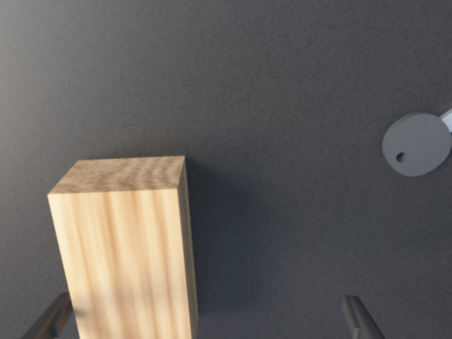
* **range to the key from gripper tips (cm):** 9.2
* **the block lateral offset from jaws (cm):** left: 2.5
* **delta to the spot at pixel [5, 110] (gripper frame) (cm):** left: 7.0, up: 6.2, forward: 2.1
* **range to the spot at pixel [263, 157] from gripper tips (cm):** 5.4
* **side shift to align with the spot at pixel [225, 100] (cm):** right: 0.5
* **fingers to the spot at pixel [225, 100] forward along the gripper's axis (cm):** 2.4
